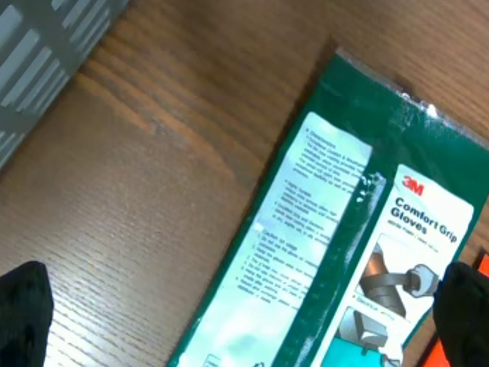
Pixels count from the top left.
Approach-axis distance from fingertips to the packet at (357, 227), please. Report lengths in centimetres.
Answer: The packet at (357, 227) is 15.6 centimetres ahead.
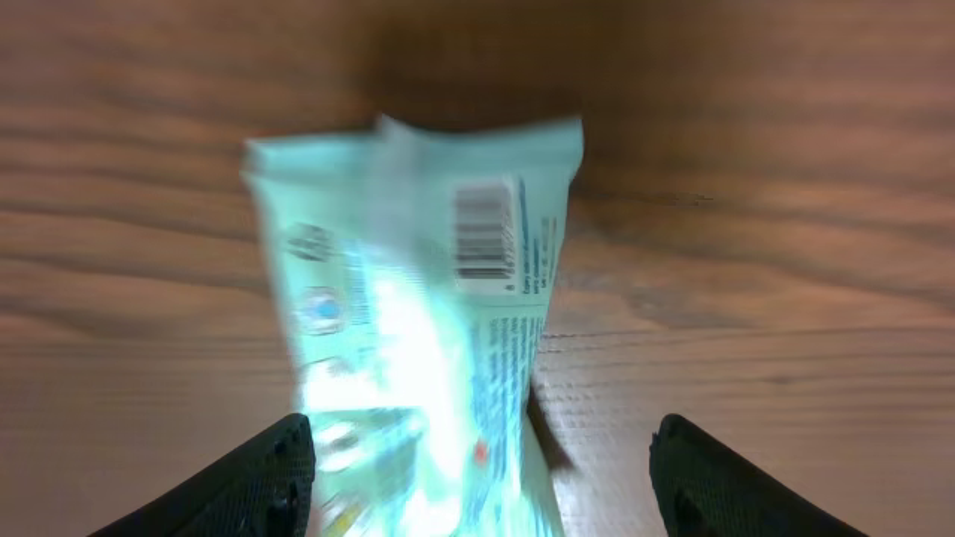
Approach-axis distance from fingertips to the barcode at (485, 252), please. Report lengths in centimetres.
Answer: The barcode at (485, 252) is 4.0 centimetres ahead.
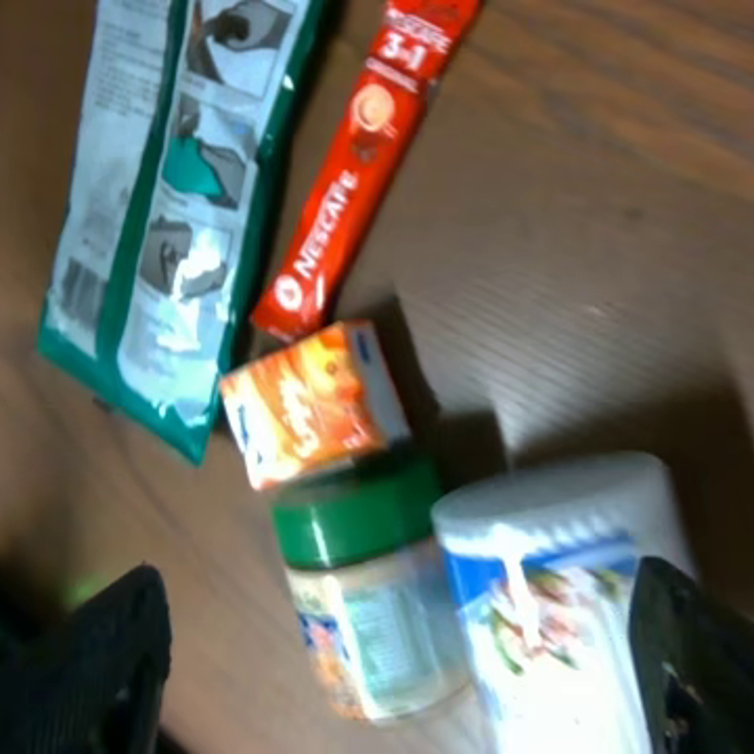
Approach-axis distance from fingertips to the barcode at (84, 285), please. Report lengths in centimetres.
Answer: The barcode at (84, 285) is 26.5 centimetres ahead.
